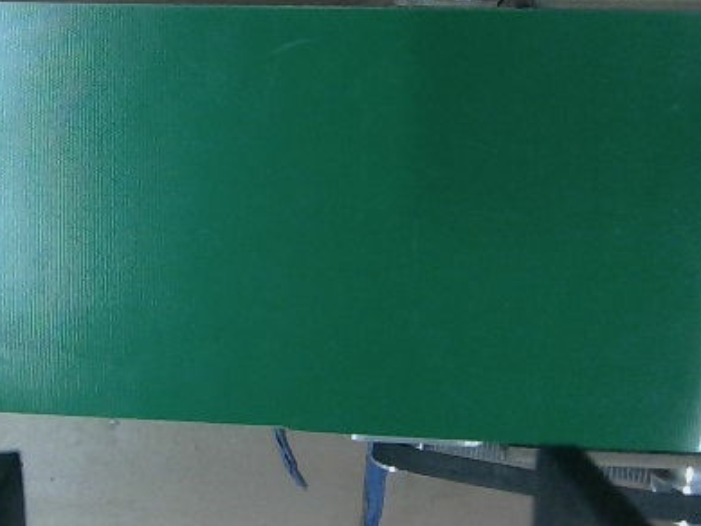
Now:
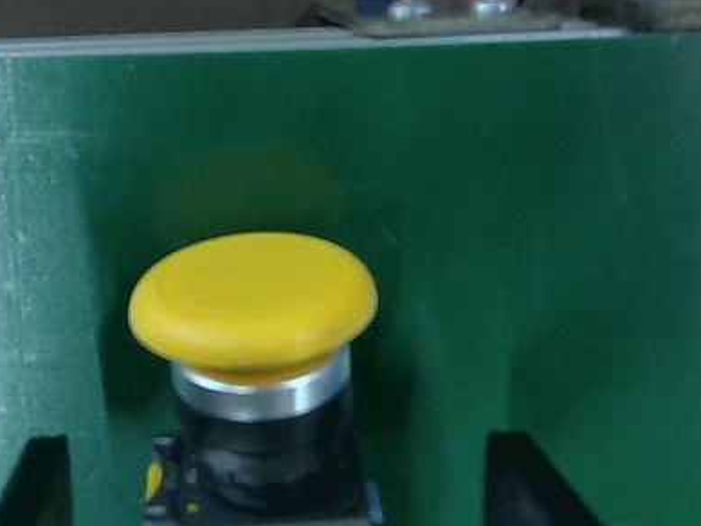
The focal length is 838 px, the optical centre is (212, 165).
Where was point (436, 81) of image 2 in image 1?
[430, 30]
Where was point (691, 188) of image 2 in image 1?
[566, 94]
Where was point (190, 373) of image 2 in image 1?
moved
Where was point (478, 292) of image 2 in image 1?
[451, 148]
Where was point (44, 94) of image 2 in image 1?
[229, 28]
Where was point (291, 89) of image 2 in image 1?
[355, 31]
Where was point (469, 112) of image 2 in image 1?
[447, 47]
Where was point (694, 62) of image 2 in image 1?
[564, 26]
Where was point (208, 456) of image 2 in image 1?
moved
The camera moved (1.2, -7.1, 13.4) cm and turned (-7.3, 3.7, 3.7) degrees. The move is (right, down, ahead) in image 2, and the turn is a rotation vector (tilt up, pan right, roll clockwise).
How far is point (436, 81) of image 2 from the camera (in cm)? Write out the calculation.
Same point in image 1: (430, 30)
Lens distortion: small
Without the rotation = (430, 30) rotated by (7.3, -3.7, -3.7) degrees = (366, -92)
Shift in y = -92 - 81 = -173 px
Pixels from centre = -92 - 165 = -257 px
Depth = (focal length * move down - pixels from centre * move ahead) / shift = (838 * (-7.1) - (-257) * 13.4) / (-173) = (-5949.8 - (-3443.8)) / (-173) = -2506 / (-173) = 14.5 cm
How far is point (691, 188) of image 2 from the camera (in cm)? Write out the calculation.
Same point in image 1: (566, 94)
Lens distortion: small
Without the rotation = (566, 94) rotated by (7.3, -3.7, -3.7) degrees = (502, -33)
Shift in y = -33 - 188 = -221 px
Pixels from centre = -33 - 165 = -198 px
Depth = (focal length * move down - pixels from centre * move ahead) / shift = (838 * (-7.1) - (-198) * 13.4) / (-221) = (-5949.8 - (-2653.2)) / (-221) = -3296.6 / (-221) = 14.9 cm
